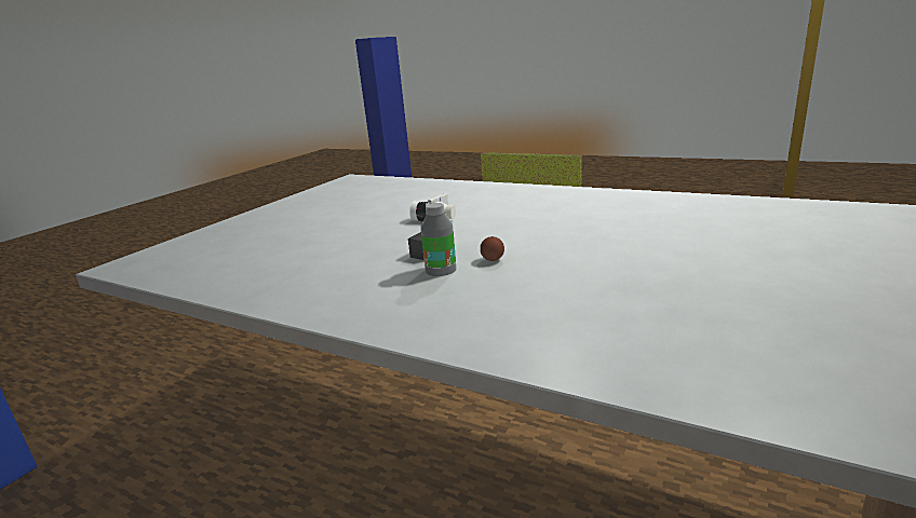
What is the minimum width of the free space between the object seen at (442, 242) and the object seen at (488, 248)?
About 1.8 inches
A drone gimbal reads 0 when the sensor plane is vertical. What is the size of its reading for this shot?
About 22 deg
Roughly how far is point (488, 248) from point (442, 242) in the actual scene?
About 3.5 inches
